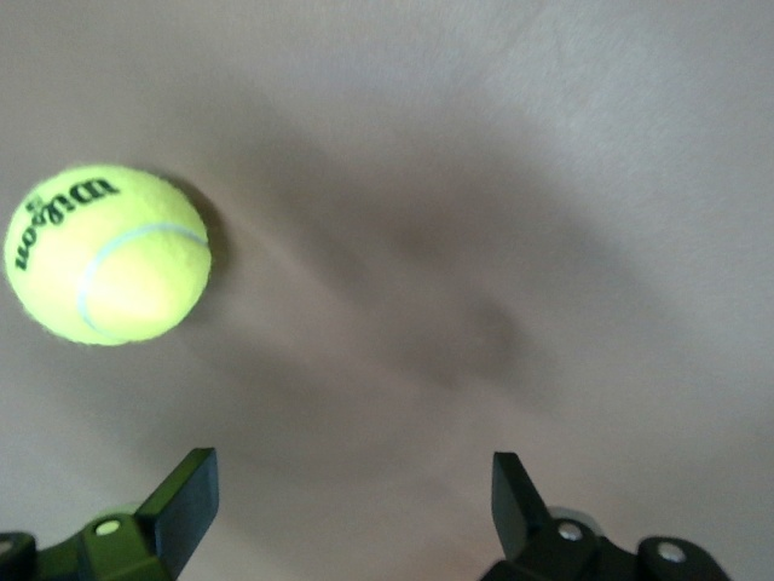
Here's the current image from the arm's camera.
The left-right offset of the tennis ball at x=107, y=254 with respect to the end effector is 9 cm to the left.
